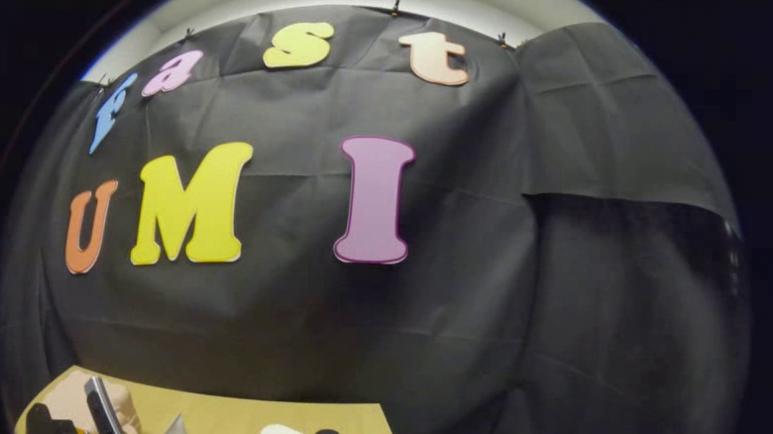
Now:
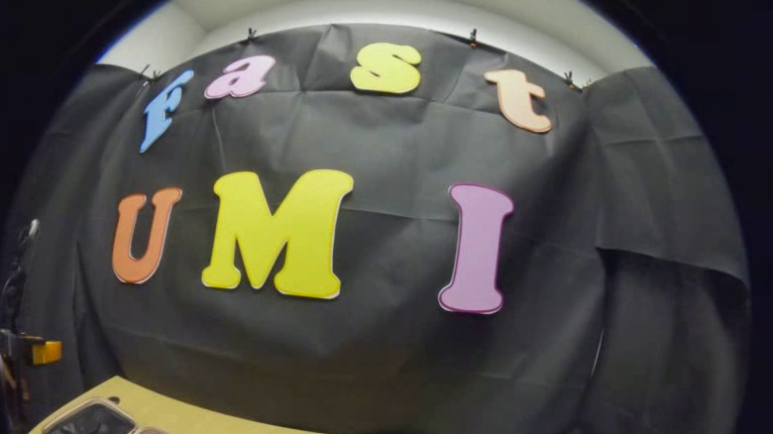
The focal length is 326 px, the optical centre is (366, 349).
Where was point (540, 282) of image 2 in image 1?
[454, 232]
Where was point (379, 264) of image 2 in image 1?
[275, 222]
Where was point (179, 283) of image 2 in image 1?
[115, 266]
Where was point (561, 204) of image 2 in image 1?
[476, 154]
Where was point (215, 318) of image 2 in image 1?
[142, 294]
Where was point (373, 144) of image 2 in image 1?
[277, 114]
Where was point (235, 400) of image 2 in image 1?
[164, 371]
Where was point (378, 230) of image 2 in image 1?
[275, 191]
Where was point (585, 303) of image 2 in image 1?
[510, 253]
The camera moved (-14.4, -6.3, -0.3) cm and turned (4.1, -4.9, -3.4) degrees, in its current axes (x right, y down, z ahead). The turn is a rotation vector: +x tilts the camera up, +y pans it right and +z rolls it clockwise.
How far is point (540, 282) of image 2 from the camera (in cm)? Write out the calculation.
Same point in image 1: (454, 232)
Lens distortion: too large to triangulate
Depth ≈ 71.2 cm
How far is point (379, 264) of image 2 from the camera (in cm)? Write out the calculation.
Same point in image 1: (275, 222)
Lens distortion: too large to triangulate
Depth ≈ 69.1 cm
